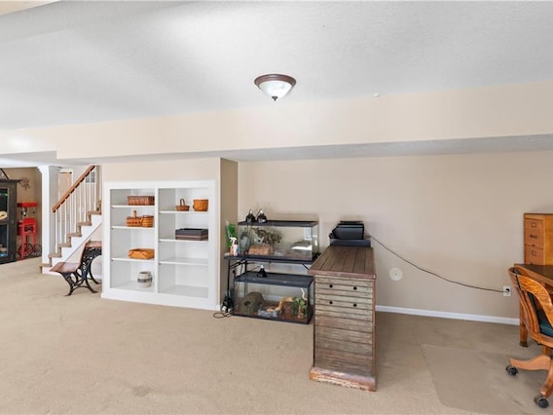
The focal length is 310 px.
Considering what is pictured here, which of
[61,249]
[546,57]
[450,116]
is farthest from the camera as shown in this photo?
[61,249]

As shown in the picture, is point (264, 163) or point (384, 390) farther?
point (264, 163)

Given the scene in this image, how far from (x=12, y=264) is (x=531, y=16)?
338 inches

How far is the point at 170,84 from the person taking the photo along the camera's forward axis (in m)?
2.47

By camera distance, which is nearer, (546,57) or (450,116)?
(546,57)

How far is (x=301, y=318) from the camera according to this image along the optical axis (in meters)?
3.55

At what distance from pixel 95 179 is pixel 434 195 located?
562cm

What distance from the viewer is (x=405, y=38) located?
1.75 m

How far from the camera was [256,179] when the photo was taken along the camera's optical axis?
4.25 metres

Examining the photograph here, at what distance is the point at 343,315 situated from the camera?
2.33 metres

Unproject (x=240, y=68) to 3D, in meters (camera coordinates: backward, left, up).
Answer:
(-2.16, 0.25, 0.97)

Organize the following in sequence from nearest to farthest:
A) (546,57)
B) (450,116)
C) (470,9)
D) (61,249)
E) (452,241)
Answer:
1. (470,9)
2. (546,57)
3. (450,116)
4. (452,241)
5. (61,249)

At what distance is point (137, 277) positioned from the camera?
4.73 m

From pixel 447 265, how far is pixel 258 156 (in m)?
2.59

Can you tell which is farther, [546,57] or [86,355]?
[86,355]

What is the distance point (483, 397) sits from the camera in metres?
2.18

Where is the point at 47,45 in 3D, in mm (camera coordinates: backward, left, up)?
(-1864, 1372, 971)

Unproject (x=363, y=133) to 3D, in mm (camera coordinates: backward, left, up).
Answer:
(-2790, -787, 664)

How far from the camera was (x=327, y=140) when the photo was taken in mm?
2891

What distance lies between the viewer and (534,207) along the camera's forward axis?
3.37 meters

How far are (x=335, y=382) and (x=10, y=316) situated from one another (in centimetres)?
384

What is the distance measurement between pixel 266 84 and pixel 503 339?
10.9 ft

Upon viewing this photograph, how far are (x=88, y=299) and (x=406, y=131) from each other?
4.51 meters
